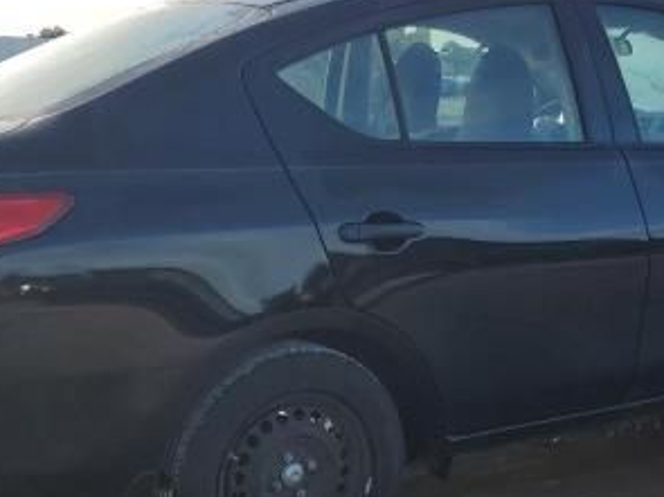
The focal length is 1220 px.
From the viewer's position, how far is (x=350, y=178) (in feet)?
10.9

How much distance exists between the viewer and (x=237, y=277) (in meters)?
3.11

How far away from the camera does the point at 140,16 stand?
3949 mm

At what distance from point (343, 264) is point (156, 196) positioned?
0.54m

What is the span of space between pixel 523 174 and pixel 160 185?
1143mm

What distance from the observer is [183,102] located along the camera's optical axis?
3.19 meters

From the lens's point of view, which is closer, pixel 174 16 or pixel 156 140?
pixel 156 140

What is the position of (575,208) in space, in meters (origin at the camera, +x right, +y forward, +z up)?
(0.74, 3.68, 0.12)

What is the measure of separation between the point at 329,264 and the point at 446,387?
1.84ft

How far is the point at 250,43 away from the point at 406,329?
89 cm

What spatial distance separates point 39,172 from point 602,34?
1.93 metres

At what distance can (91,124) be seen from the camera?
10.1 feet

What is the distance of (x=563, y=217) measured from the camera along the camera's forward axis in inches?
144

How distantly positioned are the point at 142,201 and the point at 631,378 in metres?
1.74

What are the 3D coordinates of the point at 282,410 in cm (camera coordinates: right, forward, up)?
(-13, 326, -43)

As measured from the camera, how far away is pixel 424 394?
3502mm

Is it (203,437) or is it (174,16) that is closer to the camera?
(203,437)

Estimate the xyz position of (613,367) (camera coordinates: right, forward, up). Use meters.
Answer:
(0.89, 3.81, -0.38)

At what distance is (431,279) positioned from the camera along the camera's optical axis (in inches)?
134

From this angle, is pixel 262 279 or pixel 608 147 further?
pixel 608 147

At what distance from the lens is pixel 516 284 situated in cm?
355
